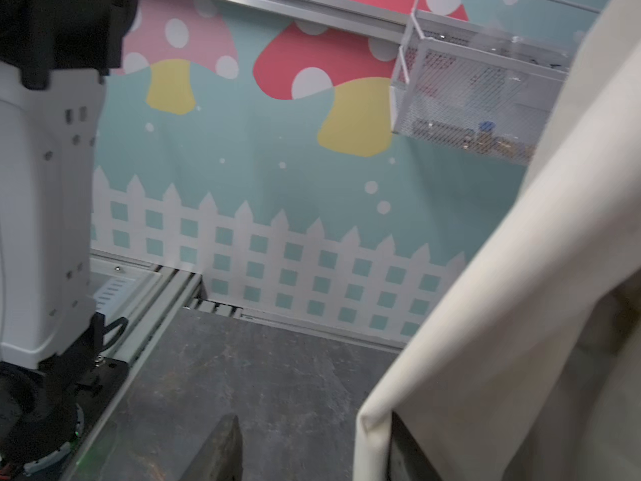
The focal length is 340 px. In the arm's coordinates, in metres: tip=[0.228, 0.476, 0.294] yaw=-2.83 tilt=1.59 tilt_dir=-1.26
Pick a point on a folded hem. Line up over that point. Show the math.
Folded hem: at (370, 452)
Spot straight below the gripper: below the image
Offset right in the image ≈ 0.011 m
Offset up in the image ≈ -0.010 m (measured in the arm's xy plane; from this camera angle, the point appears above the landing spot)
Image right, in the arm's axes = (cos(yaw), sin(yaw)) = (cos(-2.83), sin(-2.83)) = (-0.952, -0.307)
Image up, in the arm's axes = (-sin(yaw), cos(yaw)) = (0.307, -0.952)
Move = offset right × image right + offset up × image up = 0.011 × (-0.952, -0.307) + (-0.010) × (0.307, -0.952) = (-0.014, 0.006) m
New position = tip + move = (0.228, 0.476) + (-0.014, 0.006) = (0.214, 0.482) m
Length of the move = √((-0.014)² + 0.006²) = 0.015 m
Lined up to begin with (within 0.02 m)? 0.015 < 0.02, so yes
